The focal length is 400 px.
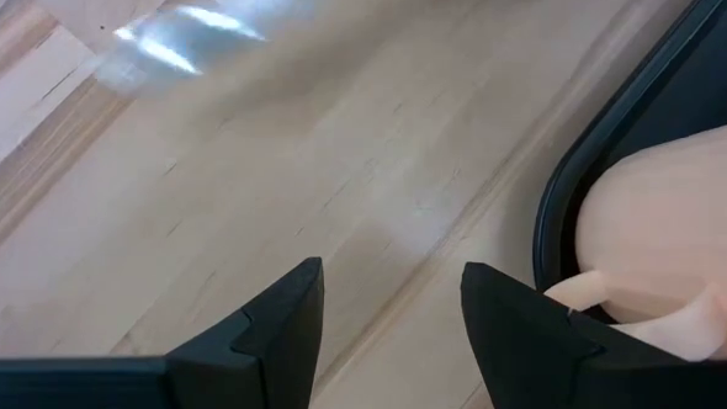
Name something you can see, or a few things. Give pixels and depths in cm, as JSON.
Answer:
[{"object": "cup", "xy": [662, 238], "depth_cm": 12.8}]

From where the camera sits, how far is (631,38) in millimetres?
199

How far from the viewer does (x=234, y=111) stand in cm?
17.9

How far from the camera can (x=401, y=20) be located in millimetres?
188

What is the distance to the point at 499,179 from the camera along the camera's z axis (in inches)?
7.39

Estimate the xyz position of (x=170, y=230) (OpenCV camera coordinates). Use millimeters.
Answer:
(-85, 12, 173)

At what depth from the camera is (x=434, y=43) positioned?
0.620 feet

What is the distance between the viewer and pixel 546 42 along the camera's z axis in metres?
0.194

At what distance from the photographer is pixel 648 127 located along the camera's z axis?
195 millimetres

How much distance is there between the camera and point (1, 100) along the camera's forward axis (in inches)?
6.70

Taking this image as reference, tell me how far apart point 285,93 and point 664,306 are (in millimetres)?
167

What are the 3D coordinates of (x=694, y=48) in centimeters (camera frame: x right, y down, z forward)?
(16.3, -7.7, 19.7)

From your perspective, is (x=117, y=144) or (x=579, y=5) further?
(x=579, y=5)

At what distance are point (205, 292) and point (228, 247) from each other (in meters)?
0.022

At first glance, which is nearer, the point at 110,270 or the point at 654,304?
the point at 654,304

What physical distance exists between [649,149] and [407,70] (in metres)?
0.108

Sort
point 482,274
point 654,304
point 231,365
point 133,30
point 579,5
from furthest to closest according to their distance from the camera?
point 579,5 > point 133,30 > point 654,304 > point 482,274 > point 231,365

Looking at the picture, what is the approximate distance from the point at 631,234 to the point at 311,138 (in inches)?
5.18
